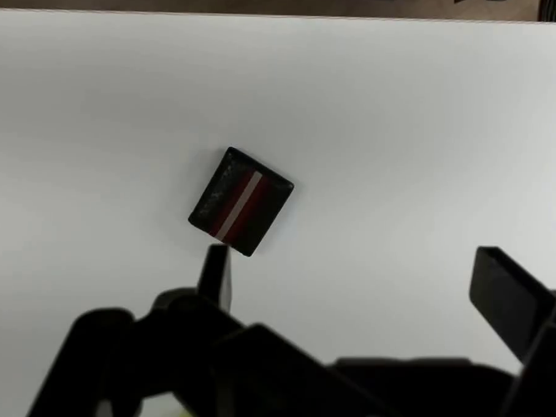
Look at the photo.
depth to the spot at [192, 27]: 0.479 meters
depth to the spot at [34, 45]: 0.483 meters
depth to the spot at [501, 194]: 0.539 meters
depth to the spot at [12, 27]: 0.477 meters
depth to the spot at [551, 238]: 0.555 meters
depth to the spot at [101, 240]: 0.555 meters
